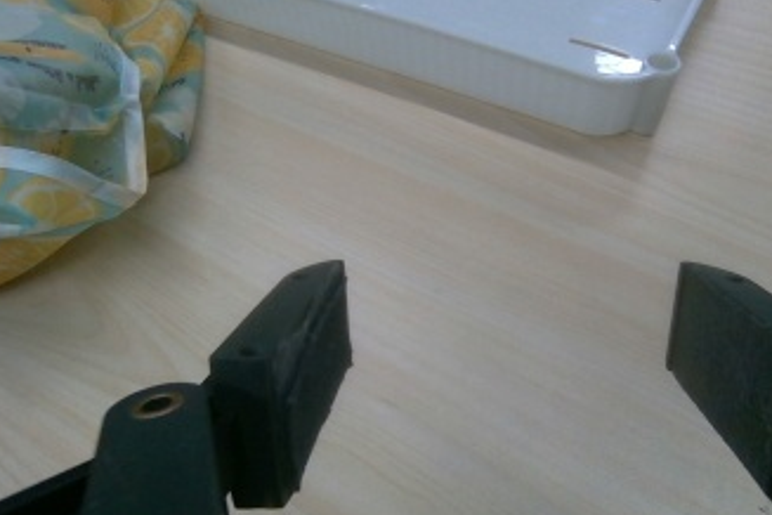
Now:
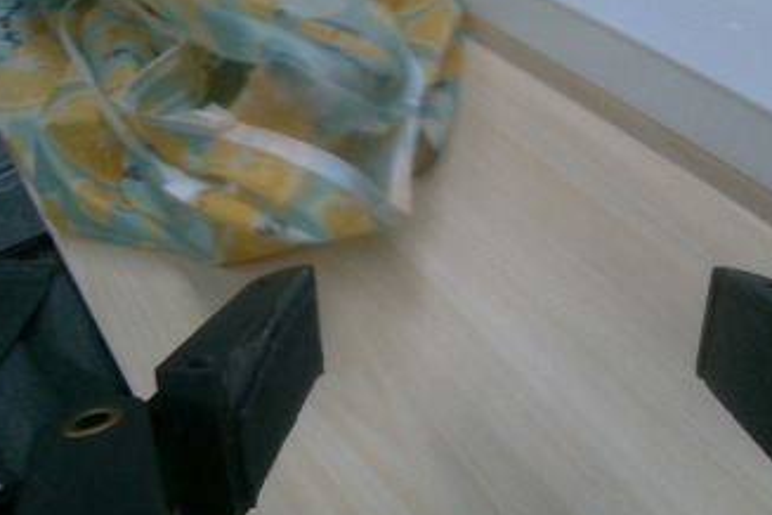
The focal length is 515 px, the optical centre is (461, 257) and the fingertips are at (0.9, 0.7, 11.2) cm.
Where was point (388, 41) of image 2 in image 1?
[93, 47]
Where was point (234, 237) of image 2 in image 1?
out of view
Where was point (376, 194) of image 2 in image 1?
[94, 180]
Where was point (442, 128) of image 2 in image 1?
[184, 119]
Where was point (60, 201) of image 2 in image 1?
out of view
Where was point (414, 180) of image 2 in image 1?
[149, 166]
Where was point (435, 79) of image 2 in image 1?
[160, 75]
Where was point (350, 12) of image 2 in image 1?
[47, 28]
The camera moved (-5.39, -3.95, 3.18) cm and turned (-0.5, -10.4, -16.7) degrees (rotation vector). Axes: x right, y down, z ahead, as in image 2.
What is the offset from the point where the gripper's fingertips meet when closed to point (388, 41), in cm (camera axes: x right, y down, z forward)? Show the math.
Match in image 1: (93, 47)
Lens distortion: small
With the camera's turn undone = (93, 47) rotated by (0.5, 10.4, 16.7) degrees = (284, -15)
Parallax in x = 284 − 388 = -104 px
Pixels from centre = 284 − 461 = -177 px
Depth = (focal length × move right − pixels from centre × move ahead) ÷ parallax = (515 × (-5.39) − (-177) × 3.18) ÷ (-104) = (-2775.85 − (-562.86)) ÷ (-104) = -2212.99 ÷ (-104) = 21.3 cm
Right of the camera = (x − centre x) × depth ÷ focal length = (388 − 461) × 21.3 ÷ 515 = -3.0 cm
Down from the camera = (y − centre y) × depth ÷ focal length = (41 − 257) × 21.3 ÷ 515 = -8.9 cm
Offset = (right, down, depth) − fingertips = (-3.0, -8.9, 21.3) − (0.9, 0.7, 11.2) = (-3.9, -9.6, 10.1) cm
If I closed now, would that point be between the fingertips? no
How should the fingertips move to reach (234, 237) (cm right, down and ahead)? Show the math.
Match in image 1: out of view, so can't triangulate
Estimated depth ≈ 19.2 cm
Right of the camera = (x − centre x) × depth ÷ focal length = (234 − 461) × 19.2 ÷ 515 = -8.5 cm
Down from the camera = (y − centre y) × depth ÷ focal length = (237 − 257) × 19.2 ÷ 515 = -0.7 cm
Offset = (right, down, depth) − fingertips = (-8.5, -0.7, 19.2) − (0.9, 0.7, 11.2) = (-9.4, -1.4, 8.0) cm
If I closed now, would that point be between the fingertips? no
